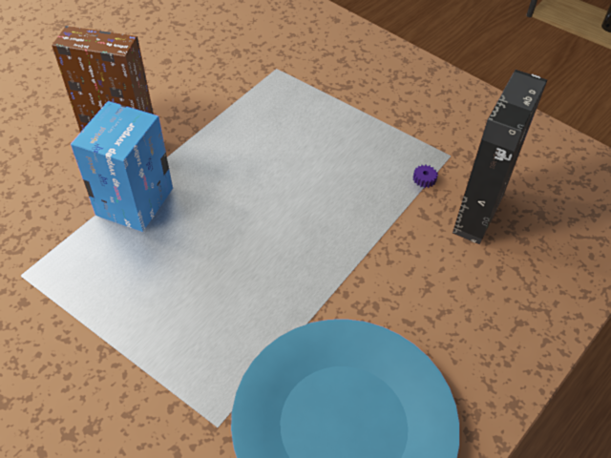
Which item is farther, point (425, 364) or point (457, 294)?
point (457, 294)

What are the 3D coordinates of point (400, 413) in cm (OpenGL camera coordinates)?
(9.3, -18.1, -65.9)

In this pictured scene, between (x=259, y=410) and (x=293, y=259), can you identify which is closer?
(x=259, y=410)

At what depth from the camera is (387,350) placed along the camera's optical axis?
69.0 cm

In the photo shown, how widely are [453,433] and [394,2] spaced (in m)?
2.077

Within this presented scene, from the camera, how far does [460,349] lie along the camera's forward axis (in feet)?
2.323

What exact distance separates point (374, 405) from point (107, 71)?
46.9cm

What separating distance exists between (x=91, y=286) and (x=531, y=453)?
1061 mm

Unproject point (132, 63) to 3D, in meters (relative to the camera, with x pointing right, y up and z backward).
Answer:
(-0.196, 0.187, -0.761)

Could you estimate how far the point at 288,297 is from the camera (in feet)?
2.437

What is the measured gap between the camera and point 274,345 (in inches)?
26.95

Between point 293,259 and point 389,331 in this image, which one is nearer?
point 389,331

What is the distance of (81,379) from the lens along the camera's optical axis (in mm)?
679

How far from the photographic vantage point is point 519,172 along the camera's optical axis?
0.870m

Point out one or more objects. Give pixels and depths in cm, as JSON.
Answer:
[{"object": "box", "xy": [498, 154], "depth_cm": 68.5}]

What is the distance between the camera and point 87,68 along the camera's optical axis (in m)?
0.765

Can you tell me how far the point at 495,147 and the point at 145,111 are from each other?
41.9cm

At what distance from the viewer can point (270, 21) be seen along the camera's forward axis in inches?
41.80
